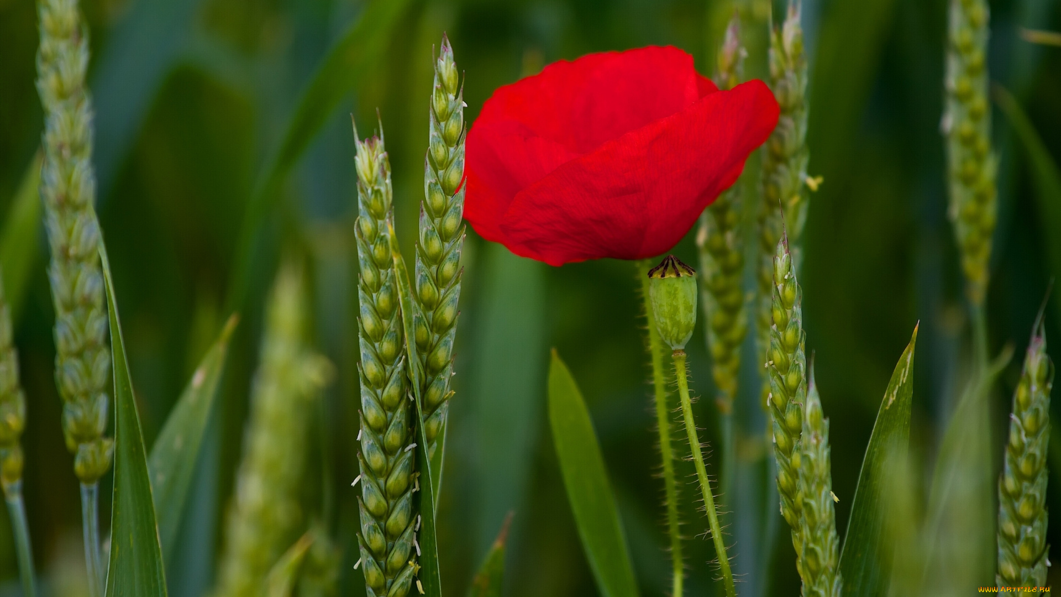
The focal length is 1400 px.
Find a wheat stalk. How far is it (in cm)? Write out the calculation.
Position in the image: (383, 391)
Edges: (371, 139), (393, 595)
Apparent span = √((393 - 371)² + (595 - 139)²) = 457 px
True span ≈ 8.4 cm
Distance = focal length × true span / apparent span = 1400 × 8.4 / 457 = 25.7 cm
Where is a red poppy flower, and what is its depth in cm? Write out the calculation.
Position in the image: (609, 155)
Edges: (467, 195), (777, 106)
Apparent span = √((777 - 467)² + (195 - 106)²) = 323 px
True span ≈ 6.7 cm
Distance = focal length × true span / apparent span = 1400 × 6.7 / 323 = 29.0 cm
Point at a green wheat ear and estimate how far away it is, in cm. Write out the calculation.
Position in the image: (439, 242)
Edges: (430, 453), (446, 38)
Apparent span = √((446 - 430)² + (453 - 38)²) = 415 px
True span ≈ 7.6 cm
Distance = focal length × true span / apparent span = 1400 × 7.6 / 415 = 25.6 cm
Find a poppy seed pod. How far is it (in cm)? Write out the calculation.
Position in the image: (673, 300)
Edges: (670, 255), (677, 350)
Apparent span = √((677 - 670)² + (350 - 255)²) = 95 px
True span ≈ 1.9 cm
Distance = focal length × true span / apparent span = 1400 × 1.9 / 95 = 28.0 cm
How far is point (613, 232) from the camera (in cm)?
29.2
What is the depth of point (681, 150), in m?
0.276
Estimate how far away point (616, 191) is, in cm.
28.1
